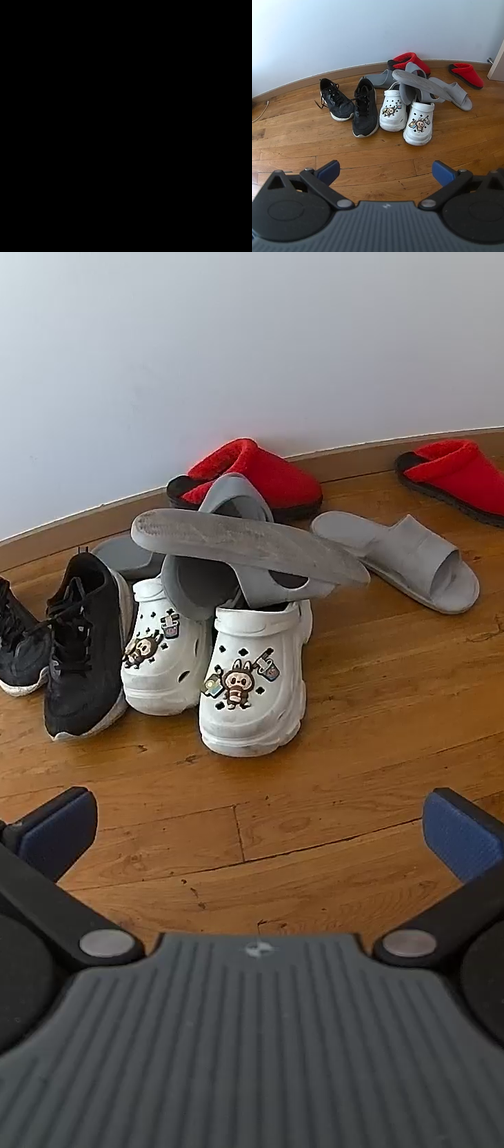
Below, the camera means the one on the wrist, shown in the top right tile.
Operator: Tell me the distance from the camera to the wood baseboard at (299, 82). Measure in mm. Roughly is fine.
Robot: 661
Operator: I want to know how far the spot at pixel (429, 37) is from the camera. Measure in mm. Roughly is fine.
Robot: 532
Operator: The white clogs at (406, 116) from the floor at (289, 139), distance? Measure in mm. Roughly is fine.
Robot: 493
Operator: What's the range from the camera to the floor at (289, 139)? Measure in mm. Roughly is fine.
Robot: 541
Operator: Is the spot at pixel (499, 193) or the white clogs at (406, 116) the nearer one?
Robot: spot at pixel (499, 193)
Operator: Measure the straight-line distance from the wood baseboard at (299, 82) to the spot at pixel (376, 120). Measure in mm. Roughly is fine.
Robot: 494
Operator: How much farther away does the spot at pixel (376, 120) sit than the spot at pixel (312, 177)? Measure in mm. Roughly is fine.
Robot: 418
